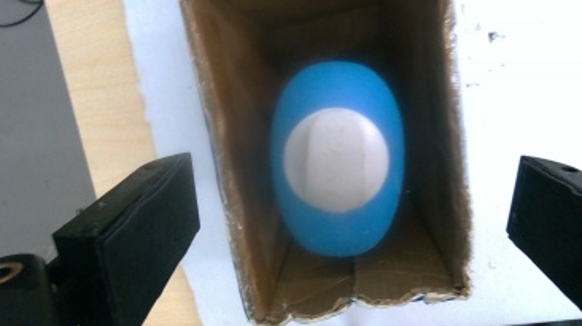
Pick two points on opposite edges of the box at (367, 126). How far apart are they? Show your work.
True size ≈ 9.7 cm
Edges: (214, 141), (458, 118)
Apparent size = √((458 − 214)² + (141 − 118)²) = 245 px
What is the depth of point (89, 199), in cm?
107.3
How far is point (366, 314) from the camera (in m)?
0.323
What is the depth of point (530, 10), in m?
0.274
